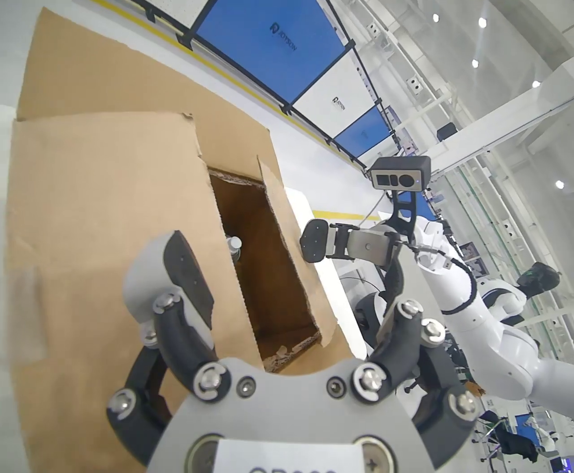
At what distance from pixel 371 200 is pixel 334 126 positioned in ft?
7.08

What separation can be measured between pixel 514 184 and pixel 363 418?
9.60 metres

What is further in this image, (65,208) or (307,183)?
(307,183)

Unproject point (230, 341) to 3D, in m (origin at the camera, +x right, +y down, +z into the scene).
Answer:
(-0.051, 0.087, 0.176)

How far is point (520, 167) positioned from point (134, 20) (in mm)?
9594

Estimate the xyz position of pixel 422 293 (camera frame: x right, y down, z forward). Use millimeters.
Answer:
(53, 23, 86)

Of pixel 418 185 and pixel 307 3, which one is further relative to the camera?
pixel 307 3

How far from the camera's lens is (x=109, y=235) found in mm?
136

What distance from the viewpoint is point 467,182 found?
683.5cm

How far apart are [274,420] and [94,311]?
5.04 inches

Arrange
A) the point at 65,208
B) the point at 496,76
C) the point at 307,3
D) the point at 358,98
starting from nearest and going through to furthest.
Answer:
1. the point at 65,208
2. the point at 307,3
3. the point at 358,98
4. the point at 496,76

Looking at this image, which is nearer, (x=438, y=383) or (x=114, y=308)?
(x=438, y=383)

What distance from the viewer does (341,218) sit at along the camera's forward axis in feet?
10.30

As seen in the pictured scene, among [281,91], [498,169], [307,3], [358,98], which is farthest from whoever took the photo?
[498,169]

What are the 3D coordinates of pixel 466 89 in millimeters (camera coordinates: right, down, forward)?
(5051, -4284, 5762)

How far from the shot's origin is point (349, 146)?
468.1 cm

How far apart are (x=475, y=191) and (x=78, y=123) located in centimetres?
917.4

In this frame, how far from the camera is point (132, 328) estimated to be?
129mm

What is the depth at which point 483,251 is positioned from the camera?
6.97 m

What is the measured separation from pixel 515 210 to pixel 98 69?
9.64 metres

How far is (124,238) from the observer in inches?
5.59

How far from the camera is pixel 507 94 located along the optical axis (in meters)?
5.19

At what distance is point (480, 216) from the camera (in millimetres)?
6917
